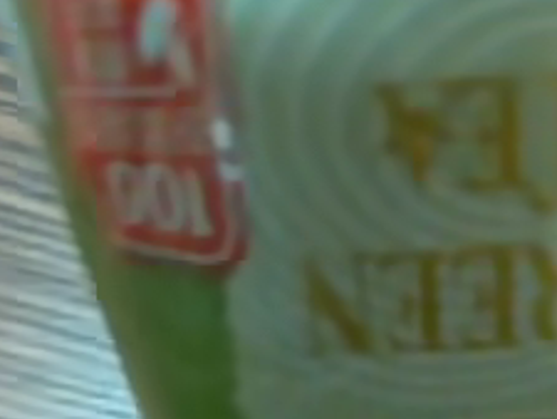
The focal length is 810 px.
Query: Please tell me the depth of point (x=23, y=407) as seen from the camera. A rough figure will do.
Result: 12 cm
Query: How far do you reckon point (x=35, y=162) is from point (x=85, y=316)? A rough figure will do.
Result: 2 cm
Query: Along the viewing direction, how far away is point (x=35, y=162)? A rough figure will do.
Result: 11 cm
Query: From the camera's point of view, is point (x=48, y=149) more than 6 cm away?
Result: Yes
